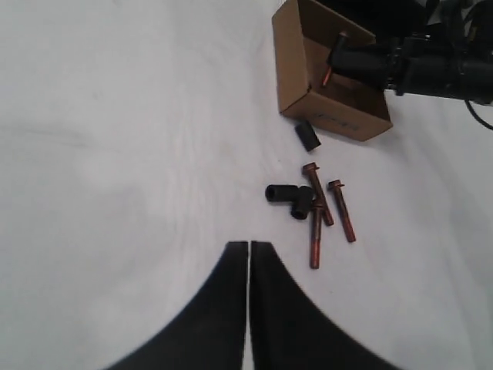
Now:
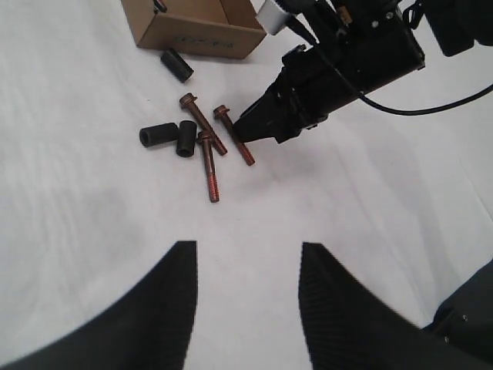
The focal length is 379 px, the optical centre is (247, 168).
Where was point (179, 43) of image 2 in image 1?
[315, 118]
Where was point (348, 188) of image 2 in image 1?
[438, 293]
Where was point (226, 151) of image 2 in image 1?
[332, 223]
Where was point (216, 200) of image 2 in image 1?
[316, 267]
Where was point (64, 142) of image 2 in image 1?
[210, 180]
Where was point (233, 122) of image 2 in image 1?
[344, 198]
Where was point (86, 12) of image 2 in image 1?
[249, 78]
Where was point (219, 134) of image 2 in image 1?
[330, 205]
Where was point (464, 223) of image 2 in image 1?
out of view
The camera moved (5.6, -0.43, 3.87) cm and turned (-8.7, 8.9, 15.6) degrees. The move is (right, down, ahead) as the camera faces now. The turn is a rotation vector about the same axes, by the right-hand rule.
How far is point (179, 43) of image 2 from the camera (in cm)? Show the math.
In image 1: (315, 118)
Lens distortion: small
Corrected for the turn = (315, 118) rotated by (8.7, -8.9, -15.6) degrees = (233, 50)
Parallax in x = 233 − 179 = 54 px
Pixels from centre = 233 − 247 = -14 px
Depth = (focal length × move right − pixels from centre × move ahead) ÷ parallax = (379 × 5.6 − (-14) × 3.87) ÷ 54 = (2122.4 − (-54.18)) ÷ 54 = 2176.58 ÷ 54 = 40.3 cm
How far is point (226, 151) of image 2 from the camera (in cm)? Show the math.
In image 1: (332, 223)
Lens distortion: small
Corrected for the turn = (332, 223) rotated by (8.7, -8.9, -15.6) degrees = (276, 149)
Parallax in x = 276 − 226 = 50 px
Pixels from centre = 276 − 247 = 29 px
Depth = (focal length × move right − pixels from centre × move ahead) ÷ parallax = (379 × 5.6 − 29 × 3.87) ÷ 50 = (2122.4 − 112.23) ÷ 50 = 2010.17 ÷ 50 = 40.2 cm
